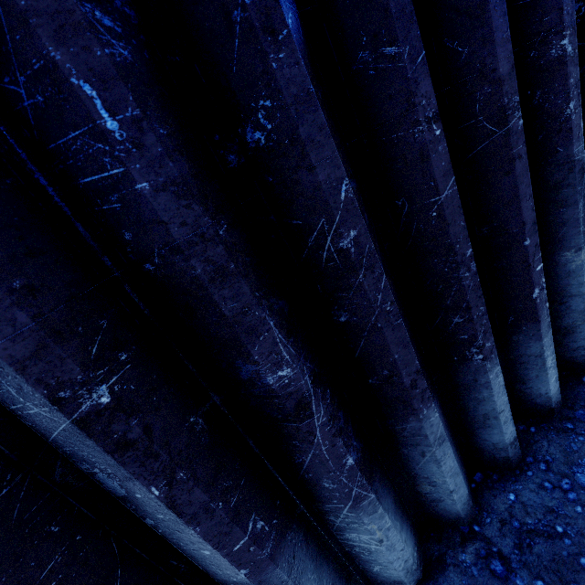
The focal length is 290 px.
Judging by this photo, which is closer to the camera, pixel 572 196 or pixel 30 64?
pixel 30 64

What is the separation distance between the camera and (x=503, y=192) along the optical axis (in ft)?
4.79

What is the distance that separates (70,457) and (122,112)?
3.38ft

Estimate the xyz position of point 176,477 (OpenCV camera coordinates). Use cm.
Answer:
(-38, 61, 96)

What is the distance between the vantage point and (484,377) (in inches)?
64.5

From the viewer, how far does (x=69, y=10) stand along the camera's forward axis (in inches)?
25.6

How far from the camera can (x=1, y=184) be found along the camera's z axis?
0.74m

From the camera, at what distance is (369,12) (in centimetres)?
99

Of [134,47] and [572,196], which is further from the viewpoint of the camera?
[572,196]

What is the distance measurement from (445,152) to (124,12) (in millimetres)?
1159

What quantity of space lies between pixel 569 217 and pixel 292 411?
6.50ft

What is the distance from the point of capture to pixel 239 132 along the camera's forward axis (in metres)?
0.96

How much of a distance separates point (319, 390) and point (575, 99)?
6.42ft

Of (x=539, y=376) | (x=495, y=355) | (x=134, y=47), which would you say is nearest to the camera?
(x=134, y=47)

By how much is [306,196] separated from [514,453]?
218 cm

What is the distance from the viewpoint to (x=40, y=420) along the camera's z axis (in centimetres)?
84

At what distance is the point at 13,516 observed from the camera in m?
0.85

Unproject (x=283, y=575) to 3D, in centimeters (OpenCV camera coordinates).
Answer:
(-4, 120, 124)

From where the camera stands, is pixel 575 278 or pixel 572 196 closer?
pixel 572 196

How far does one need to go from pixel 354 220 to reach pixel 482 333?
1010 millimetres

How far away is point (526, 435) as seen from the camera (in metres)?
2.07

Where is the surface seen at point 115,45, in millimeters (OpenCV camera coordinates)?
(-437, -610, 722)

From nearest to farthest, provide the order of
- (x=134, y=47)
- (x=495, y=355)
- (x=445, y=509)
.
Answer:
(x=134, y=47)
(x=495, y=355)
(x=445, y=509)
